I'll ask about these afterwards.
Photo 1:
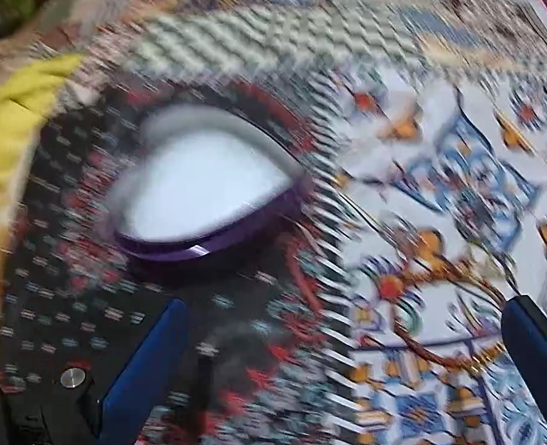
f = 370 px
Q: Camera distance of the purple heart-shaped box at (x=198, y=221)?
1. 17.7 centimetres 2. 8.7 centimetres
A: 1.
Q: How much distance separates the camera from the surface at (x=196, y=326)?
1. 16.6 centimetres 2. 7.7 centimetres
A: 1.
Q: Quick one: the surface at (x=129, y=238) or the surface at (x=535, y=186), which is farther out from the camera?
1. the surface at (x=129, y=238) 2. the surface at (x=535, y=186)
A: 2.
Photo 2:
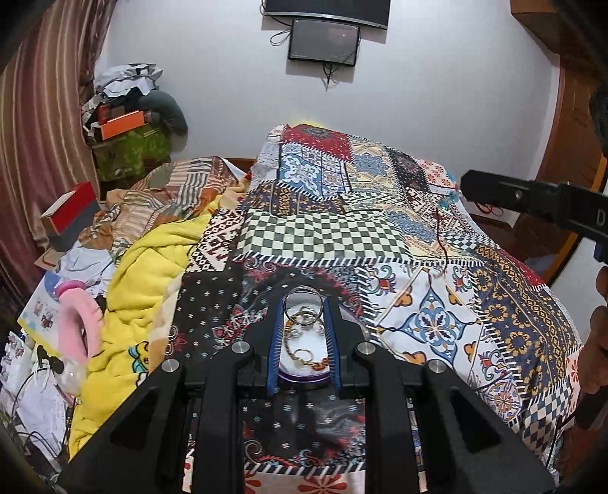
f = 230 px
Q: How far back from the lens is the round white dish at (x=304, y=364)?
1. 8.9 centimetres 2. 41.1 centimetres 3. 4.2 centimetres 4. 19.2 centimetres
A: 4.
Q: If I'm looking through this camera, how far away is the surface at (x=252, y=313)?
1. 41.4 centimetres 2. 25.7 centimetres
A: 2.
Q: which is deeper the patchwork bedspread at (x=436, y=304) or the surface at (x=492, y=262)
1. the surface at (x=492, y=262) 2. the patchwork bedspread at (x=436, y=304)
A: 1.
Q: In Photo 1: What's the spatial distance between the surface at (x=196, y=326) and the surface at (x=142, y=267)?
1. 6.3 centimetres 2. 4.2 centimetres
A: 2.
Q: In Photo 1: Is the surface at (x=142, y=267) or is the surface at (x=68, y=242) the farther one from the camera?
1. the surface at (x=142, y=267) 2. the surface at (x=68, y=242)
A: 2.
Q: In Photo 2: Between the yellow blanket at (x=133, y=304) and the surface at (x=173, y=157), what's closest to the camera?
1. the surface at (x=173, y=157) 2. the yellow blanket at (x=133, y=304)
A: 2.
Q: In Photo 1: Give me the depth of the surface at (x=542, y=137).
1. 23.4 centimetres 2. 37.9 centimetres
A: 1.
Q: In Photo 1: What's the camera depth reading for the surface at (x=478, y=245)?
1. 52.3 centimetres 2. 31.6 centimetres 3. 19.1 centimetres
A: 3.
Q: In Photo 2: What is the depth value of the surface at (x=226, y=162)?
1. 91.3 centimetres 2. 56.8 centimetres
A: 1.
